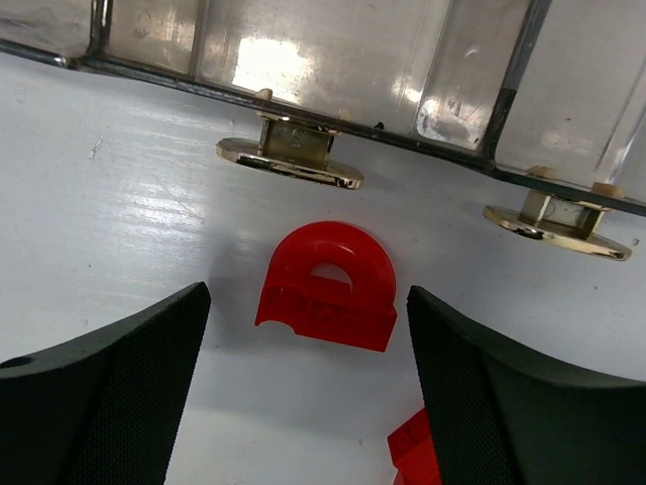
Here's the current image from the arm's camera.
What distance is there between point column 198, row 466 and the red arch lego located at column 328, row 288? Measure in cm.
11.1 centimetres
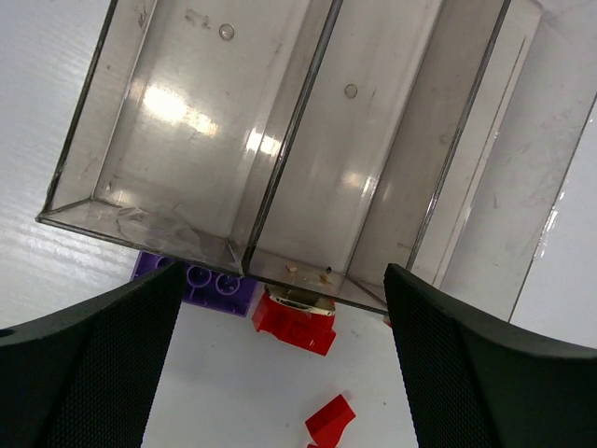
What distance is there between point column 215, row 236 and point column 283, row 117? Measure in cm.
7.9 centimetres
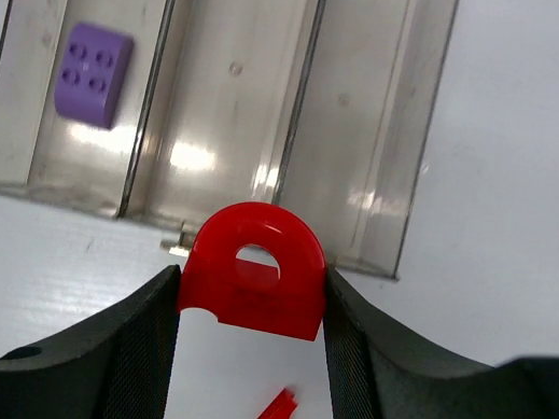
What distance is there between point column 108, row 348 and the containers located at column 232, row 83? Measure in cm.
23.4 centimetres
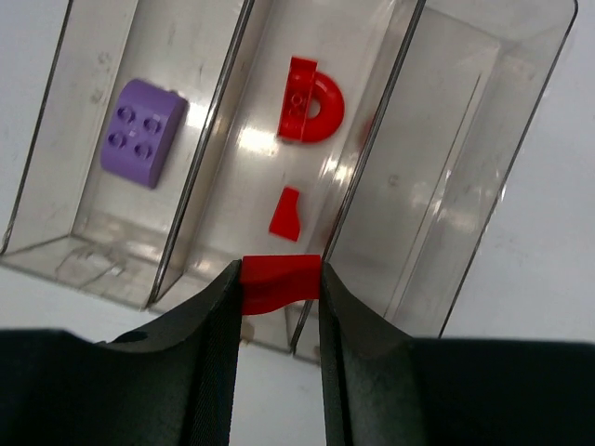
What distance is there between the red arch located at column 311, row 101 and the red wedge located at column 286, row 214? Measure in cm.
7.3 centimetres
